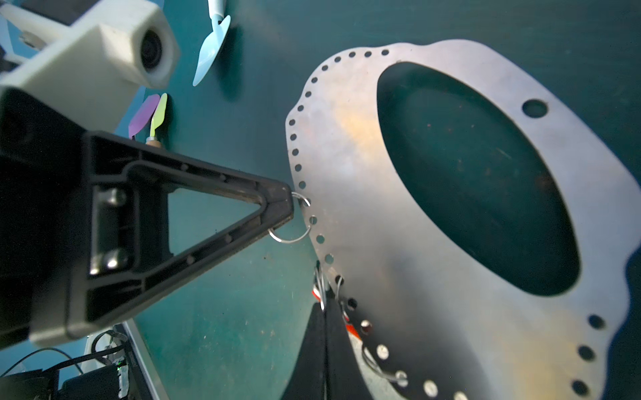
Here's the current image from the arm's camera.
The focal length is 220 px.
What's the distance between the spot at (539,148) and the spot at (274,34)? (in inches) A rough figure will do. 9
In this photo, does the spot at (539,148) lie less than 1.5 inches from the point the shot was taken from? no
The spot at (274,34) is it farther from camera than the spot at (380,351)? yes
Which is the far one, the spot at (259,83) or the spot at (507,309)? spot at (259,83)
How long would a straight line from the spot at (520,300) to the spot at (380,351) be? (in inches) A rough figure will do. 2
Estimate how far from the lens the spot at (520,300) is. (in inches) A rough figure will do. 3
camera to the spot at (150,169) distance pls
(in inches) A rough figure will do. 4
